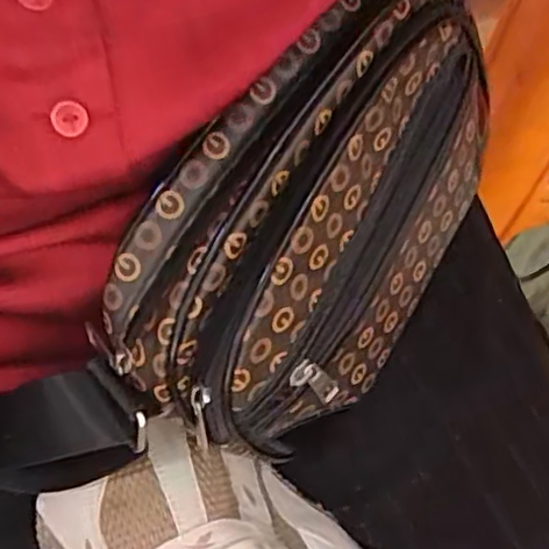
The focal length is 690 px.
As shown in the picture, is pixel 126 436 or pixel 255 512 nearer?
pixel 126 436

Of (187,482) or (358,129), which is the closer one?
(358,129)

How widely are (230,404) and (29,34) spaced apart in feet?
0.480

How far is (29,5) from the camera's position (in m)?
0.224

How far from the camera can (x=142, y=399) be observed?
0.894 feet

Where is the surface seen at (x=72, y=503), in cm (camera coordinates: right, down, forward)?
(-9.2, 10.5, 32.4)

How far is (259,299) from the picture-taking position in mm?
252

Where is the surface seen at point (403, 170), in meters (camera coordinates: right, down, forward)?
(0.056, -0.045, 0.299)

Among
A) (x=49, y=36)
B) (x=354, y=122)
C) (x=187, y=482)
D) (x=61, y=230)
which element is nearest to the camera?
(x=49, y=36)

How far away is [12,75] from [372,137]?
0.132 metres

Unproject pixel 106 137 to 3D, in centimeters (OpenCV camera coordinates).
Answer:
(-5.8, -4.7, 24.4)

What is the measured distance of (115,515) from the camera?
12.40 inches

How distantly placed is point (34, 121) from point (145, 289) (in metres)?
0.071

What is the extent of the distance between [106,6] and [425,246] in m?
0.174

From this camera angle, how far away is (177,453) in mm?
328

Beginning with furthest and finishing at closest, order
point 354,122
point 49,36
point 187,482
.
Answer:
point 187,482 > point 354,122 > point 49,36

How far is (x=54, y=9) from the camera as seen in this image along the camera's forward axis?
0.227 m

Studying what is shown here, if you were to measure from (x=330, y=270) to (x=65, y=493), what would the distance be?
165 millimetres

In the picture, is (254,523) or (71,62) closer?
(71,62)

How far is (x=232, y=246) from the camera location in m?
0.250

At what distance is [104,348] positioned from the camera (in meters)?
0.284

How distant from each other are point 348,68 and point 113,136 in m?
0.090

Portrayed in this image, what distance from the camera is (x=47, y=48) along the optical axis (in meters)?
0.232
